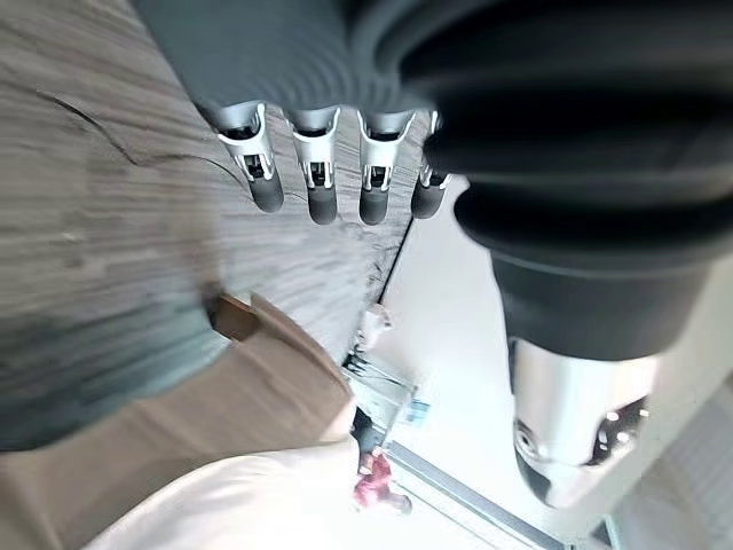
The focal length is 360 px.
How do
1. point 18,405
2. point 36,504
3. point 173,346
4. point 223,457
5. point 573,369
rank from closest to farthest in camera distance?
1. point 573,369
2. point 36,504
3. point 223,457
4. point 18,405
5. point 173,346

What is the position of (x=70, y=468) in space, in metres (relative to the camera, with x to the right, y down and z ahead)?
(-0.395, 0.227, 0.462)

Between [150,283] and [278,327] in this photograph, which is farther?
[278,327]

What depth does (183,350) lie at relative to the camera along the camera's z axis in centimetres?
95.0

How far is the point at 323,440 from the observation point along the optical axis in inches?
26.47

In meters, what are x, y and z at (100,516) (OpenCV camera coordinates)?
(-0.328, 0.266, 0.425)

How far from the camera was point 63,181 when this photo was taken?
1.839ft

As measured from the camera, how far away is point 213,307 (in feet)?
3.215

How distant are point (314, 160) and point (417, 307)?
97.72 inches

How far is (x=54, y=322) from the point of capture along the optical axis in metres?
0.641

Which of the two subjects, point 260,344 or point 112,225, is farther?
point 260,344

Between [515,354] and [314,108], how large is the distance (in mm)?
90

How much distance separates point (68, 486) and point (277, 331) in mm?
511

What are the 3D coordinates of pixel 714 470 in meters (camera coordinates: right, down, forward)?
(2.107, 1.091, 2.175)

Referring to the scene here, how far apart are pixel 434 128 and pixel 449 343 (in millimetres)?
2602

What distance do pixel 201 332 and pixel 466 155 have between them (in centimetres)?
105.1

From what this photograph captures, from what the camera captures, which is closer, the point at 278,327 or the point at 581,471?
the point at 581,471

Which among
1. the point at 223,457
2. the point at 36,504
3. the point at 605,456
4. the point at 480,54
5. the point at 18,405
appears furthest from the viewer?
the point at 18,405

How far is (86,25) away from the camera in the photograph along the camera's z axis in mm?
497

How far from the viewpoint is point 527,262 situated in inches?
3.00

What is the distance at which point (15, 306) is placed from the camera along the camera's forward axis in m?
0.577

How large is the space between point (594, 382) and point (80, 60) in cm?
73.0

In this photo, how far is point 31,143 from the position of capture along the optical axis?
0.504m
